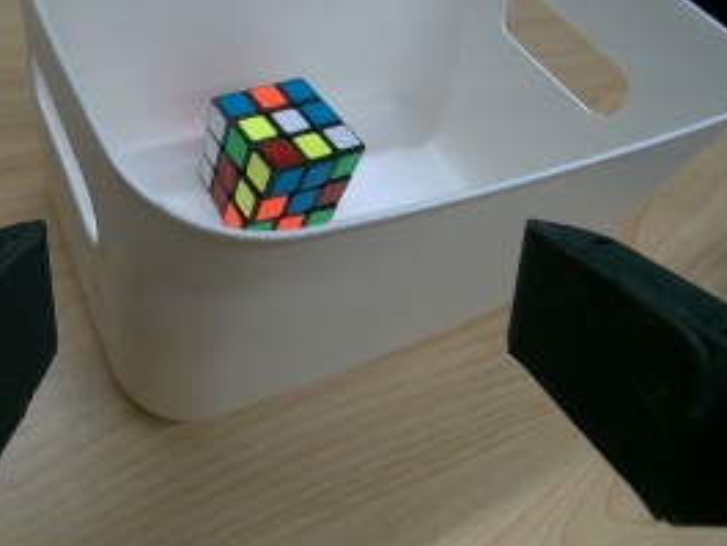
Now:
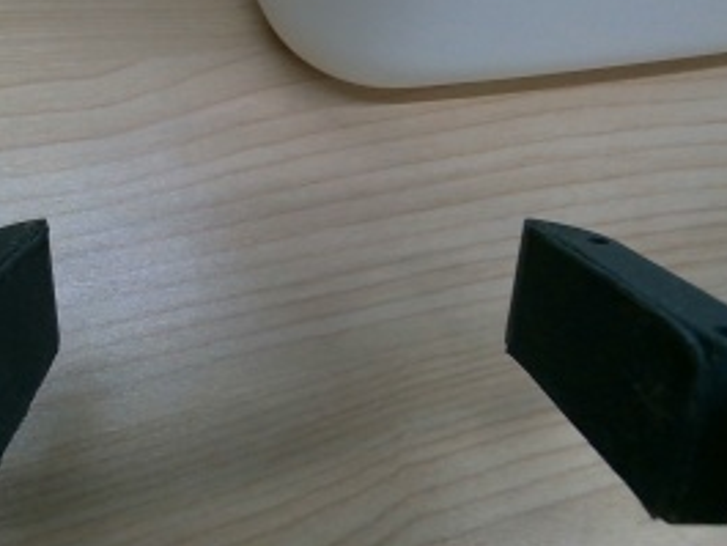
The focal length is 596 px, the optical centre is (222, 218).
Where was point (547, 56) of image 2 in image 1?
[286, 385]
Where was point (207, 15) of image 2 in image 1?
[85, 370]
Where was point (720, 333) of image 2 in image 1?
on the gripper
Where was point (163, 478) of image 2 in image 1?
out of view
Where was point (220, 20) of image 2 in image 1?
[94, 373]
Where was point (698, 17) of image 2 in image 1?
[363, 351]
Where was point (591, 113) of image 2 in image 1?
[325, 396]
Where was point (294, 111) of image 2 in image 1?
[145, 435]
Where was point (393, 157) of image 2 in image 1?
[207, 457]
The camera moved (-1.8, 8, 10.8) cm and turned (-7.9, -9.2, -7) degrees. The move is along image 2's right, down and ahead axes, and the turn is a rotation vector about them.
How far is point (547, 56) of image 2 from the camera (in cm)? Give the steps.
Match in image 1: (286, 385)
Lens distortion: small
Without the rotation = (286, 385) rotated by (7.9, 9.2, 7) degrees = (366, 315)
Parallax in y = 315 - 56 = 259 px
Pixels from centre = 315 - 218 = 97 px
Depth = (focal length * move down - pixels from centre * move ahead) / parallax = (596 * 8 - 97 * 10.8) / 259 = (4768 - 1047.6) / 259 = 3720.4 / 259 = 14.4 cm
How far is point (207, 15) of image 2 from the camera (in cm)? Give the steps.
Match in image 1: (85, 370)
Lens distortion: small
Without the rotation = (85, 370) rotated by (7.9, 9.2, 7) degrees = (173, 271)
Parallax in y = 271 - 15 = 256 px
Pixels from centre = 271 - 218 = 53 px
Depth = (focal length * move down - pixels from centre * move ahead) / parallax = (596 * 8 - 53 * 10.8) / 256 = (4768 - 572.4) / 256 = 4195.6 / 256 = 16.4 cm
